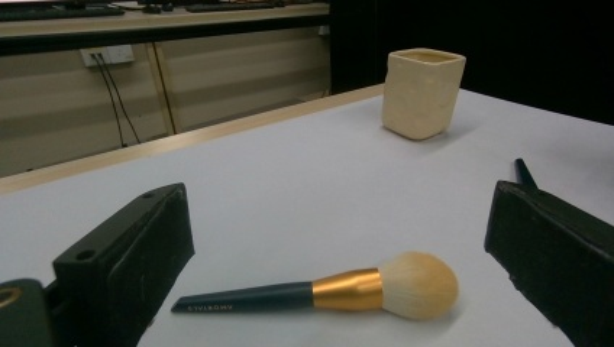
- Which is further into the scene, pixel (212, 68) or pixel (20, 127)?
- pixel (212, 68)
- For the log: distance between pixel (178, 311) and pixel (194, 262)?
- 4.6cm
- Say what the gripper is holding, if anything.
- The gripper isn't holding anything.
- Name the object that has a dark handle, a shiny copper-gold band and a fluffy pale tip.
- It is a makeup brush.
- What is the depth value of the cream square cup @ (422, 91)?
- 40.1cm
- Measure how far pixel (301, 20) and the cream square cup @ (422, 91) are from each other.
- 101.5cm
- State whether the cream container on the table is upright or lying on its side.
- Upright
